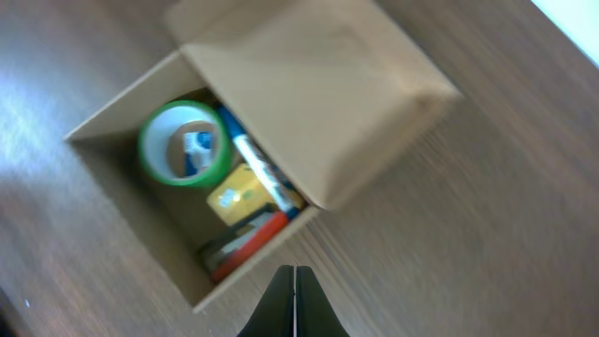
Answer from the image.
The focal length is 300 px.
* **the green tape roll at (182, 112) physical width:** 9.5 centimeters
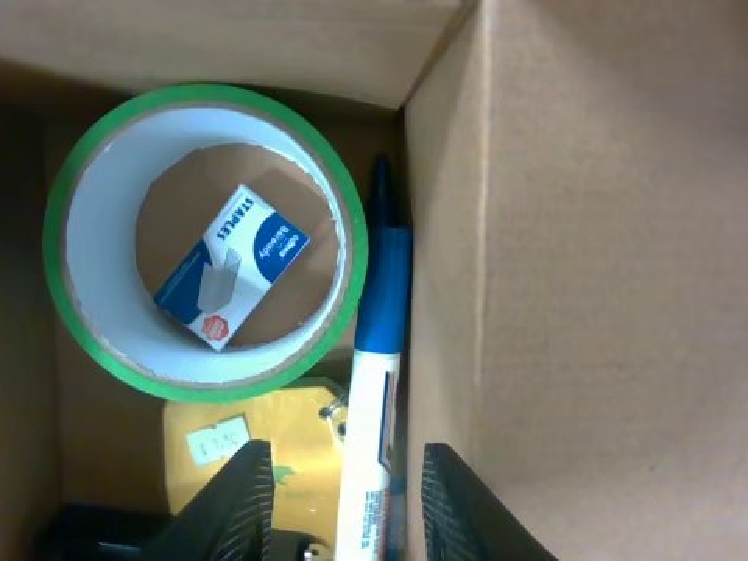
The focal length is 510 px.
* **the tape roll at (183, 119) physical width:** 9.0 centimeters
